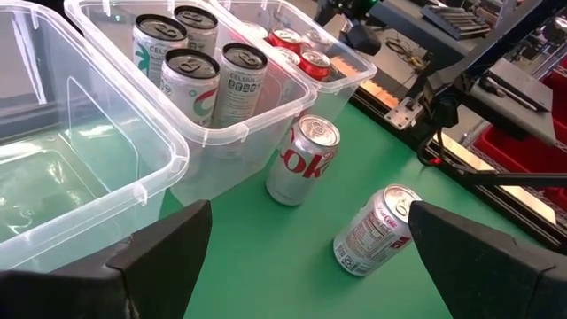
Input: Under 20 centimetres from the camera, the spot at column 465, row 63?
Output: no
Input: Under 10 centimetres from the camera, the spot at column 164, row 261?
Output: yes
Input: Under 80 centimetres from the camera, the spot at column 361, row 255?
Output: yes
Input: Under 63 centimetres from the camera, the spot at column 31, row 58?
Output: yes
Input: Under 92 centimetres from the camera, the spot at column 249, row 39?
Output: yes
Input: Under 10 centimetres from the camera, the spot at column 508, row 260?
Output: yes
